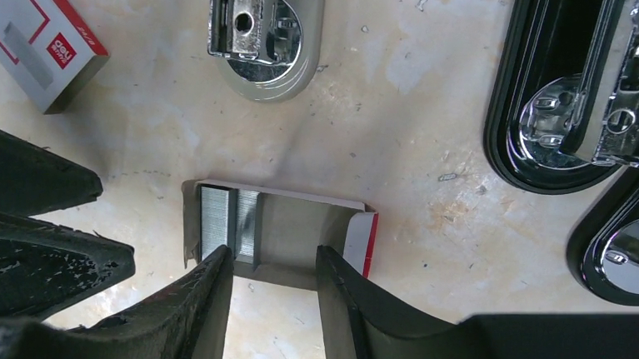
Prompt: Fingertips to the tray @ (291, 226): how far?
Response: approx. 1.2 cm

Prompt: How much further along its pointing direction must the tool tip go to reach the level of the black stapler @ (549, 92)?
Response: approx. 1.2 cm

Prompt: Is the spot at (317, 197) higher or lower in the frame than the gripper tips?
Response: higher

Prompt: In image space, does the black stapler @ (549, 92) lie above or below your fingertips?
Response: above

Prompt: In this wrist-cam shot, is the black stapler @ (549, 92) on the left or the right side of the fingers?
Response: right

